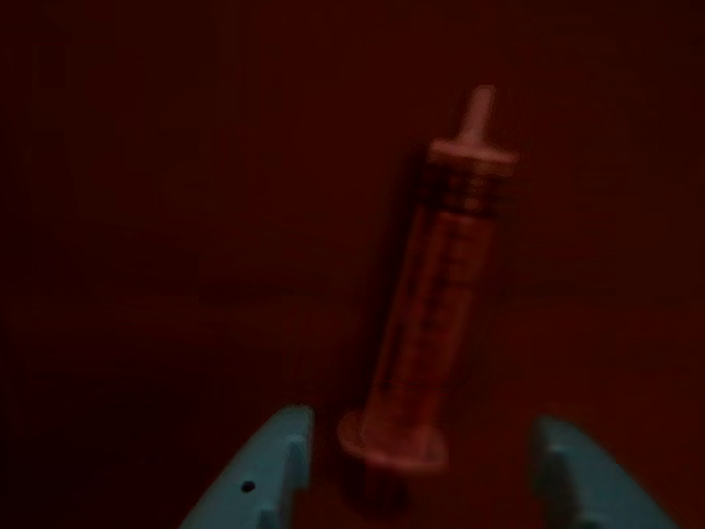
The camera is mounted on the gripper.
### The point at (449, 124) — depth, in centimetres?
Roughly 16.7 cm from the viewpoint.

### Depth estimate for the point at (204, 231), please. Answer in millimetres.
Maybe 182 mm.

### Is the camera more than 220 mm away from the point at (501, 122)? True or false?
false

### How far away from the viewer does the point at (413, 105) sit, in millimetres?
Looks like 164 mm.

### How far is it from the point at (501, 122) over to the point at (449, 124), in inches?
The distance is about 0.5 in.

